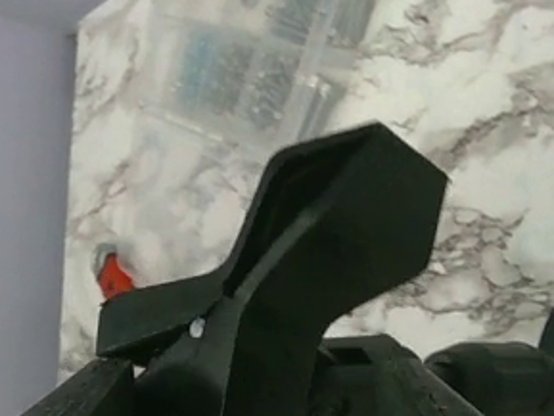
Less than 1200 mm from the camera: is that where the surface at x=246, y=196 is?
a. No
b. Yes
b
Say the depth of the surface at x=355, y=12.
a. 168 mm
b. 468 mm
c. 281 mm
b
Estimate depth: the surface at x=549, y=158.
a. 573 mm
b. 1454 mm
c. 360 mm
d. 913 mm
c
the camera and the surface at x=363, y=73 less than 300 mm apart?
a. No
b. Yes
a
How far off is the surface at x=543, y=384 from whoever took this picture?
a. 226 mm
b. 125 mm
a
Compare the depth of the surface at x=60, y=198 and the surface at x=238, y=79; which is closer to the camera?
a. the surface at x=238, y=79
b. the surface at x=60, y=198
a
